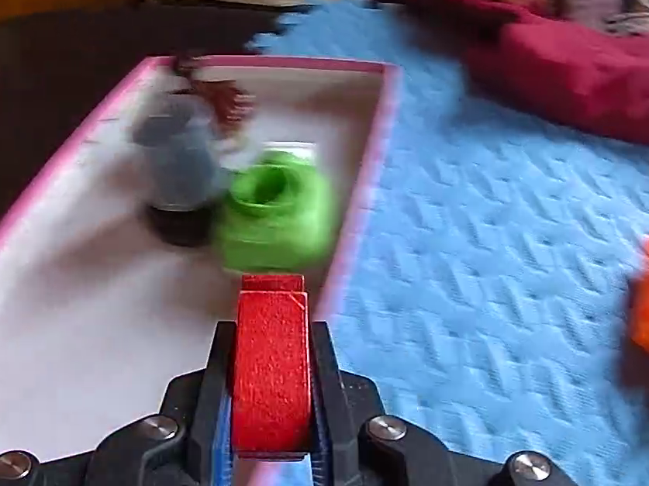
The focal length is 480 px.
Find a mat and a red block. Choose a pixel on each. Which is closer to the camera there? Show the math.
Mat: pixel (498, 249), depth ≈ 21.7 cm
Red block: pixel (272, 365), depth ≈ 9.6 cm
Depths: 9.6 < 21.7
Answer: red block
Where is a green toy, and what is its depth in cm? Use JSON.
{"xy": [276, 222], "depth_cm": 20.2}
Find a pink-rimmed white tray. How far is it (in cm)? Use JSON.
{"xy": [33, 202], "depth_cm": 26.4}
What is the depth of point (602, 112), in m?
0.250
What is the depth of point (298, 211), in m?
0.205
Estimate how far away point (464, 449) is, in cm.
15.7
